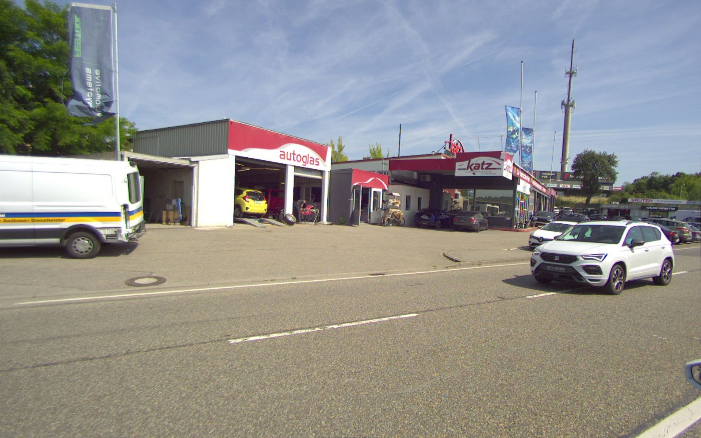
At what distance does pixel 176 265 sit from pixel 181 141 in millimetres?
11733

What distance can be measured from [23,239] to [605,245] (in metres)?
14.1

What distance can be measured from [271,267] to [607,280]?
28.9ft

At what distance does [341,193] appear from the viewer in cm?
2293

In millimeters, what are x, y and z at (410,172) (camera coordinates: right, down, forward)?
(4824, -3946, 30330)

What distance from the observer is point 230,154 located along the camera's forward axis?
16.9m

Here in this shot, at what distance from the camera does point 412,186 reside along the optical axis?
91.5ft

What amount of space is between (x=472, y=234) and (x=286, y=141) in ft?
39.0

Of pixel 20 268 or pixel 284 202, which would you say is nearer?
pixel 20 268

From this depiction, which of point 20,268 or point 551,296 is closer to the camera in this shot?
point 551,296

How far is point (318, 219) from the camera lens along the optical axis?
74.2 ft

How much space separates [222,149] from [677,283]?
55.6 ft

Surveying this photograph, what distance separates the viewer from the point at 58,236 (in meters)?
9.15

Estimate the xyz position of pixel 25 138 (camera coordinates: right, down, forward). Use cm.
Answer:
(-1697, -416, 1863)

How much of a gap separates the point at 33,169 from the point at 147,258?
10.8 feet

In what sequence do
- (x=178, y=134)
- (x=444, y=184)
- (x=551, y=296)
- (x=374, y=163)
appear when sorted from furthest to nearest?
(x=374, y=163) → (x=444, y=184) → (x=178, y=134) → (x=551, y=296)

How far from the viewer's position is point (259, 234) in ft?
47.4

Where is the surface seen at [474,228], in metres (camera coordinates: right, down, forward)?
(8.43, 0.44, 24.92)

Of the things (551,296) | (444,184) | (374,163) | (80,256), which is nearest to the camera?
(551,296)

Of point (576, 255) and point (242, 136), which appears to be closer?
point (576, 255)

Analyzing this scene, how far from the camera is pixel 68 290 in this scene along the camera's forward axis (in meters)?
6.83

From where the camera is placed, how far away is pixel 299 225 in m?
18.8

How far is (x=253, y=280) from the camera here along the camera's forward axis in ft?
27.6
